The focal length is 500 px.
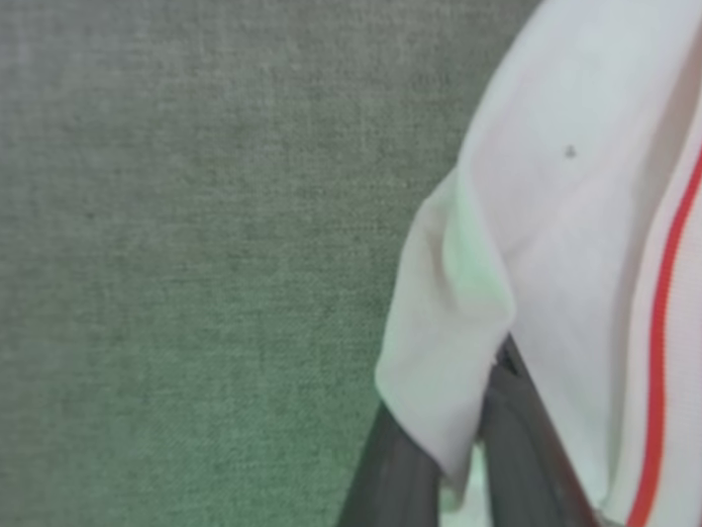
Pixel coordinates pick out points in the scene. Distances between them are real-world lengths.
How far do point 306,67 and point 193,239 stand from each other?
38mm

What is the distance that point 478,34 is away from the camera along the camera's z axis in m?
0.090

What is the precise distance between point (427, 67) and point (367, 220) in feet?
0.104

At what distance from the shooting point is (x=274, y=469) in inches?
4.25

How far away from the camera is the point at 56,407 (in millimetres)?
108

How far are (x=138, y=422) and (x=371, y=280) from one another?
0.052m

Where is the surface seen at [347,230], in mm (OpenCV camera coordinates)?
(0, -6, 98)

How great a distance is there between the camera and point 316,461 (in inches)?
4.22

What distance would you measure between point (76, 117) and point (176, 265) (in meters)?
0.032

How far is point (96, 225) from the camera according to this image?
10.1 cm

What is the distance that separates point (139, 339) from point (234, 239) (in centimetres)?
2.6

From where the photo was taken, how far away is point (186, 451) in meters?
0.108

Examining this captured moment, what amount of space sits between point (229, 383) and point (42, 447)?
0.038 metres

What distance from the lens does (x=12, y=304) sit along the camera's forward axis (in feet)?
0.344

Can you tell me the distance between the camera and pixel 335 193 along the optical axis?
0.318 feet

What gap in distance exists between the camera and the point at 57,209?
0.101m

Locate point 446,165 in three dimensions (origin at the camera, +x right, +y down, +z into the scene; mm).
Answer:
(18, -19, 94)

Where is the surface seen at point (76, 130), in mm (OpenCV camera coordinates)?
(-49, -24, 98)
